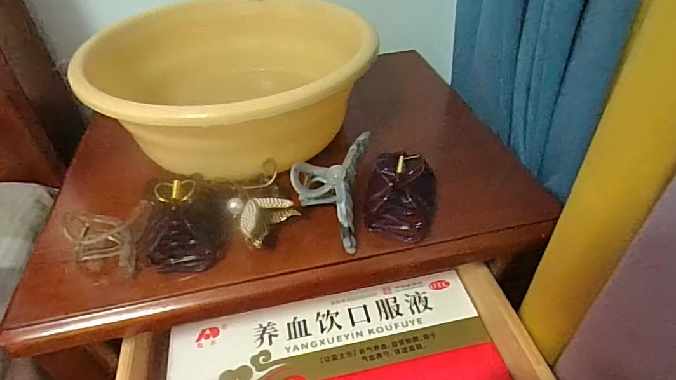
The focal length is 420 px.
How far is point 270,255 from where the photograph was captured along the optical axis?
1.263 feet

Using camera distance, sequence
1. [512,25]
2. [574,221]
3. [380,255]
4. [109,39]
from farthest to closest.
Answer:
[109,39]
[512,25]
[380,255]
[574,221]

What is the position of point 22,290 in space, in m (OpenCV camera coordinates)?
(-0.261, 0.083, 0.346)

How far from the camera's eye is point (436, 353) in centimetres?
41.7

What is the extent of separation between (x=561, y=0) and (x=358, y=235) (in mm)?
263

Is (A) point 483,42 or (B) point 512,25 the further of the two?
(A) point 483,42

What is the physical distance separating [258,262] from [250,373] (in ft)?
0.406

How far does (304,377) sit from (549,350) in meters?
0.229

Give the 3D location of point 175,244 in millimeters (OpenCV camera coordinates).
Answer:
(-141, 47, 361)

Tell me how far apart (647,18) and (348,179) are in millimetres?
241

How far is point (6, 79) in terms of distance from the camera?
0.484 metres

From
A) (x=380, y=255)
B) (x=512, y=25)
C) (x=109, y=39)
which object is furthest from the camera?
(x=109, y=39)

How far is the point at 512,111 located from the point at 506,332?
0.757 ft

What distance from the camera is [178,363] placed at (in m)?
0.425

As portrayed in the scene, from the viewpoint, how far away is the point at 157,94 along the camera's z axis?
1.753 feet

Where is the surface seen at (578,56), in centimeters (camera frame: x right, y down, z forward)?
(20.0, -11.1, 34.8)

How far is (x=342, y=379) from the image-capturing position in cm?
41.0

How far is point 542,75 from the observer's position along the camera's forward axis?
0.393m

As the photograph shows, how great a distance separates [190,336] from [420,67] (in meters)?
0.490

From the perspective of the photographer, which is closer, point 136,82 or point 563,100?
point 563,100

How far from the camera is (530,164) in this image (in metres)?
0.452

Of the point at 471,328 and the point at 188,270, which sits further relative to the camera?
the point at 471,328

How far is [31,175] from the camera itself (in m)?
0.549
